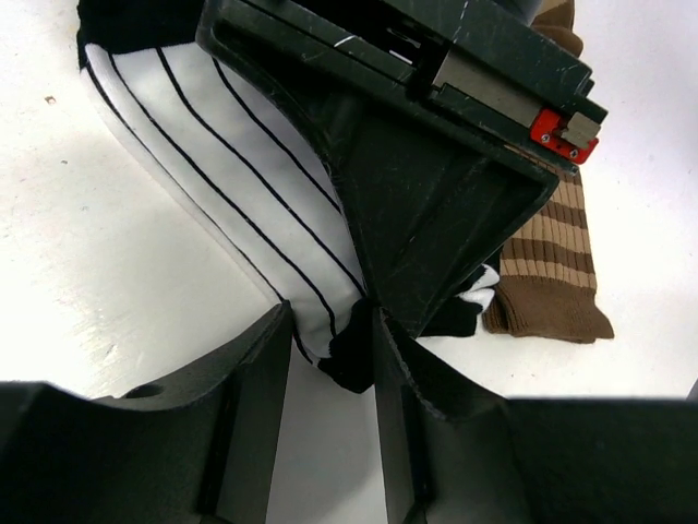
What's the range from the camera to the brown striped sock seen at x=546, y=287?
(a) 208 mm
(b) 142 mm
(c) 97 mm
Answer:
(a)
